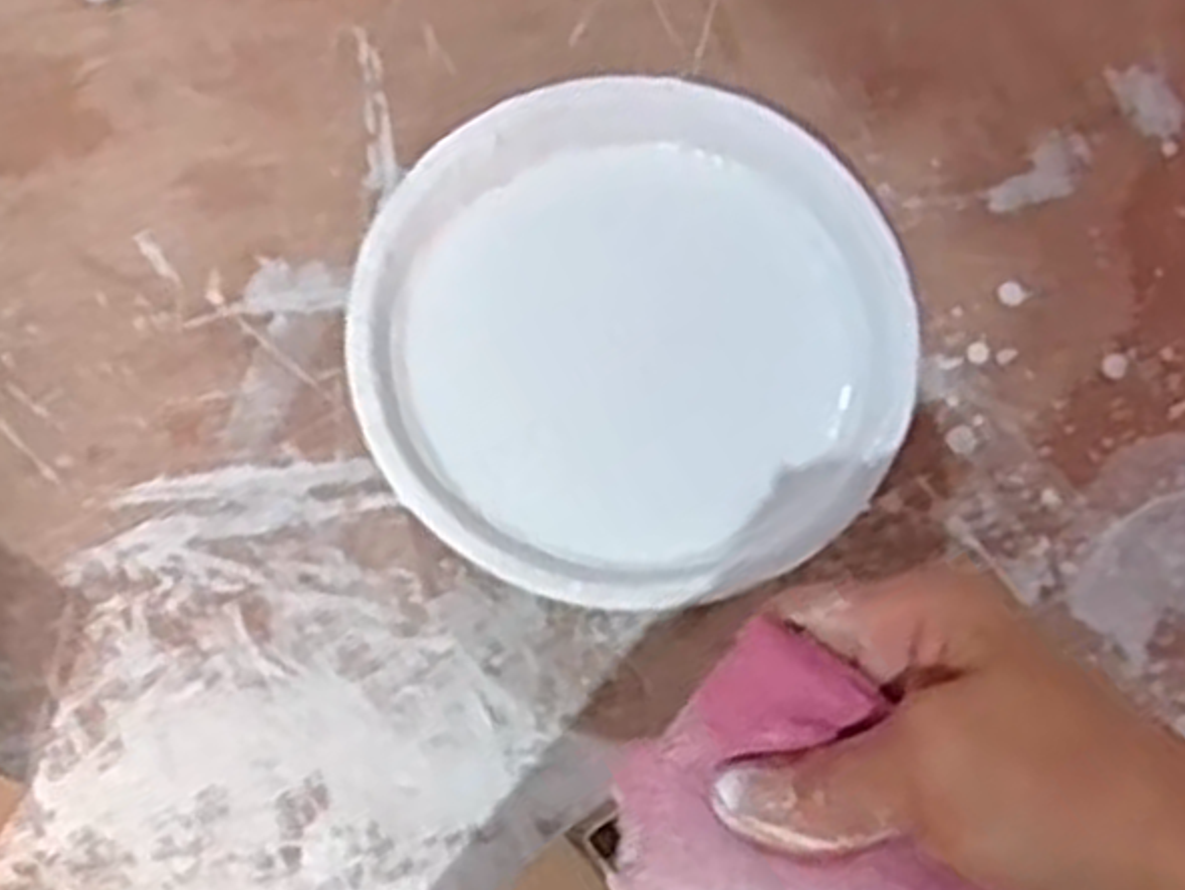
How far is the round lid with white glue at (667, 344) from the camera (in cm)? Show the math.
Edge pixels: (343, 344), (921, 344)
Physical size ≈ 18.8 cm
Apparent size = 921 - 343 = 578 px
Focal length ≈ 1550 px
Depth = focal length × physical size / apparent size = 1550 × 18.8 / 578 = 50.4 cm
